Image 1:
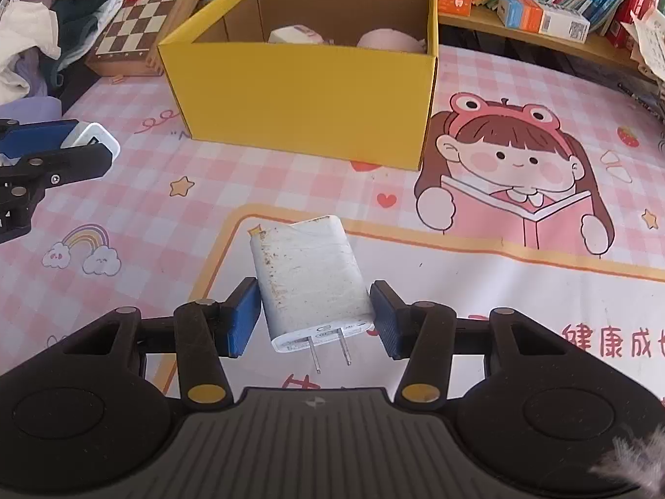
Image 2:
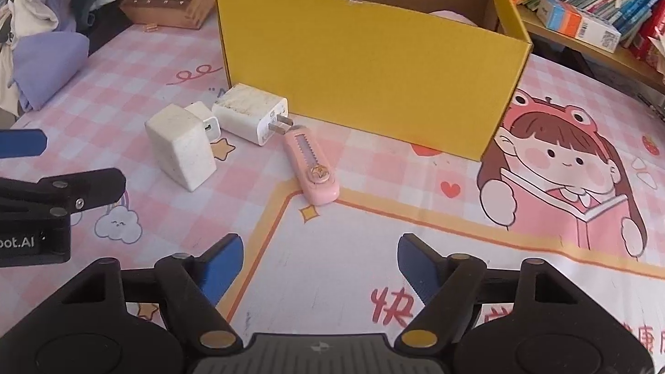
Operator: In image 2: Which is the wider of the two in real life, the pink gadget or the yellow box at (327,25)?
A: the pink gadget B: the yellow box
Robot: B
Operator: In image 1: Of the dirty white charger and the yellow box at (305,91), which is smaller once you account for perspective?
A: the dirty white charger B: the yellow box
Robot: A
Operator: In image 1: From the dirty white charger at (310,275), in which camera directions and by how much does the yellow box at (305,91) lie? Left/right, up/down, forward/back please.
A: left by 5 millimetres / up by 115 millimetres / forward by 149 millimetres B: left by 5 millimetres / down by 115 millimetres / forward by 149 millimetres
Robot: A
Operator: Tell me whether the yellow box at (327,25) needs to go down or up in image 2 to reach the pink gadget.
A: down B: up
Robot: A
